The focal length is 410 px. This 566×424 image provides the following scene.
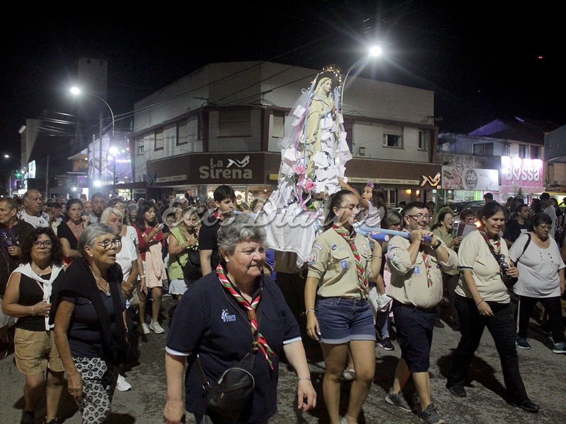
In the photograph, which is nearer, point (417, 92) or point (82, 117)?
point (417, 92)

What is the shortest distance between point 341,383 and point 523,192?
35.5 m

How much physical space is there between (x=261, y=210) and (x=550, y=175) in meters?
42.1

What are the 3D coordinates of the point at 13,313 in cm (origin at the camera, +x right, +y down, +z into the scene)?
(-241, 91, 365)

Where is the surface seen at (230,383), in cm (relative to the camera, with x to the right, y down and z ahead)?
(-27, 88, 211)

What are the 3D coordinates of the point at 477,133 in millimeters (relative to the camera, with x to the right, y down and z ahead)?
(18331, -7448, 39656)

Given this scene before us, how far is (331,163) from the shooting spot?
16.9 feet

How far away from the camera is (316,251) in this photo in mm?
3654

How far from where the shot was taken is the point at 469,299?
14.5 ft

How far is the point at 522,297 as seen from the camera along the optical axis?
19.9 ft

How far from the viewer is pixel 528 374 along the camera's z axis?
5.17m

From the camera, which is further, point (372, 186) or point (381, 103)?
point (381, 103)

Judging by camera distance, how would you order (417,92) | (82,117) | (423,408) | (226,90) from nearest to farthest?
(423,408), (226,90), (417,92), (82,117)

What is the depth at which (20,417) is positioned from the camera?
398 cm

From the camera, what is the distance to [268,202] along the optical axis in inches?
209

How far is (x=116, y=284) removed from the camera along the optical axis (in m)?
3.35

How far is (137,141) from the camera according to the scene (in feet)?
97.7

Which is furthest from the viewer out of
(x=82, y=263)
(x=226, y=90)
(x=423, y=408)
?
(x=226, y=90)

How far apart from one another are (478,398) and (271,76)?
19.9m

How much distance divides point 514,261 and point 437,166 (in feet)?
76.1

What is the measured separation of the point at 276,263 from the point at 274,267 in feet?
0.86

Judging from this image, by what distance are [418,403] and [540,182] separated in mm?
38875

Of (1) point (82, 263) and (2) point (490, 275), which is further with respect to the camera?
(2) point (490, 275)
